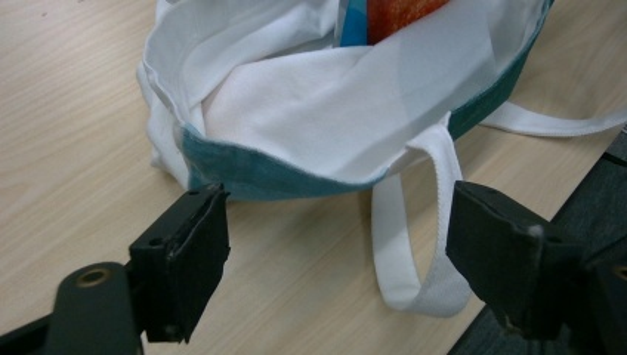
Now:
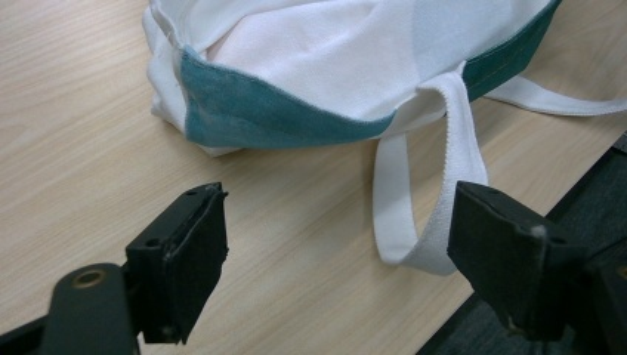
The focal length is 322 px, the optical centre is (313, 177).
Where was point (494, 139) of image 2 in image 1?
[483, 166]
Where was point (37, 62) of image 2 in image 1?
[35, 116]
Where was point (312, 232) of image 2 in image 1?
[315, 274]
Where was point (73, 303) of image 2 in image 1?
on the gripper
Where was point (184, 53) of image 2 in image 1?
[185, 131]
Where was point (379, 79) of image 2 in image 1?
[370, 122]
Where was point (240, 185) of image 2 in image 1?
[241, 231]
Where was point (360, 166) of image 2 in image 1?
[356, 203]
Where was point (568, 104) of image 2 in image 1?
[552, 125]
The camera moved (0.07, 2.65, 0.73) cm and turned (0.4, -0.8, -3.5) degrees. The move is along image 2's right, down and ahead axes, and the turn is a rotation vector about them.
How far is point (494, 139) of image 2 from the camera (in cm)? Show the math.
Match in image 1: (483, 166)
Lens distortion: small
Without the rotation = (483, 166) rotated by (-0.4, 0.8, 3.5) degrees = (489, 179)
Disparity in y = 179 - 139 = 40 px
Pixels from centre = 179 - 177 = 2 px
Depth = (focal length * move down - pixels from centre * move ahead) / disparity = (322 * 2.65 - 2 * 0.73) / 40 = (853.3 - 1.46) / 40 = 851.84 / 40 = 21.3 cm
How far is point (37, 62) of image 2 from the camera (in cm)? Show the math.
Match in image 1: (35, 116)
Lens distortion: small
Without the rotation = (35, 116) rotated by (-0.4, 0.8, 3.5) degrees = (47, 103)
Disparity in y = 103 - 62 = 41 px
Pixels from centre = 103 - 177 = -74 px
Depth = (focal length * move down - pixels from centre * move ahead) / disparity = (322 * 2.65 - (-74) * 0.73) / 41 = (853.3 - (-54.02)) / 41 = 907.32 / 41 = 22.1 cm
